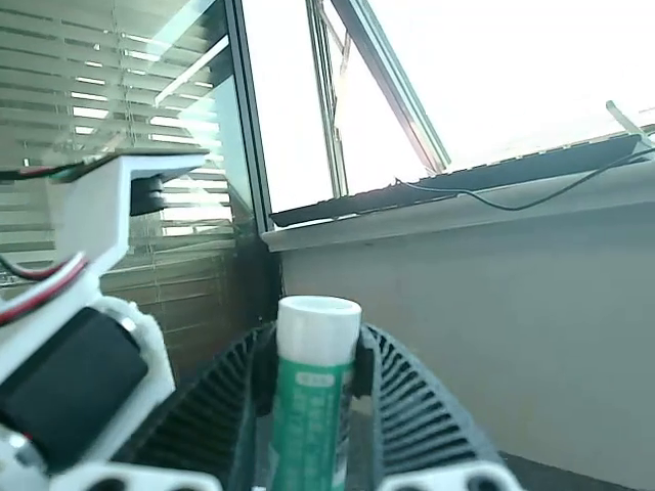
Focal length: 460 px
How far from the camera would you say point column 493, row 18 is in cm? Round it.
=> 76 centimeters.
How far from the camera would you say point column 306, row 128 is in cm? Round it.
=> 79 centimeters.
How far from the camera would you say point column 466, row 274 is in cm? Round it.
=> 48 centimeters.
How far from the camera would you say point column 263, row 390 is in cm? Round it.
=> 11 centimeters.
